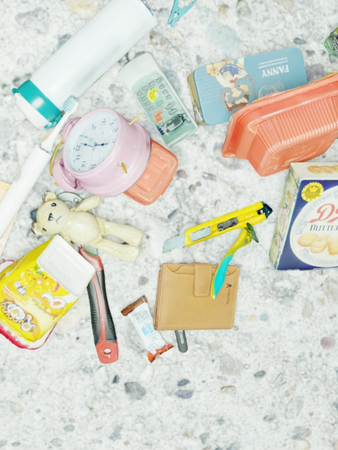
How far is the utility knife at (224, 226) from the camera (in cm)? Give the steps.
Edge pixels: (162, 250), (272, 209)
Actual size across the line of sight ~ 18.3 cm
Size in the image = sqrt((272 - 162)**2 + (250 - 209)**2) = 117 px
Focal length ~ 570 px
Depth = focal length * actual size / size in the image = 570 * 18.3 / 117 = 89.2 cm
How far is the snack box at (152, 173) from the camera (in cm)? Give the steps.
Edge pixels: (167, 149), (139, 203)
Actual size across the line of sight ~ 8.8 cm
Size in the image = sqrt((167 - 139)**2 + (203 - 149)**2) = 61 px
Depth = focal length * actual size / size in the image = 570 * 8.8 / 61 = 82.2 cm
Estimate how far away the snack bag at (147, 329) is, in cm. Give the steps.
Edge pixels: (132, 302), (161, 353)
Actual size across the line of sight ~ 9.1 cm
Size in the image = sqrt((161 - 132)**2 + (353 - 302)**2) = 59 px
Depth = focal length * actual size / size in the image = 570 * 9.1 / 59 = 87.9 cm
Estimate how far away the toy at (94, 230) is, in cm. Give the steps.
Edge pixels: (37, 208), (142, 240)
Actual size across the line of sight ~ 15.5 cm
Size in the image = sqrt((142 - 37)**2 + (240 - 208)**2) = 110 px
Depth = focal length * actual size / size in the image = 570 * 15.5 / 110 = 80.3 cm
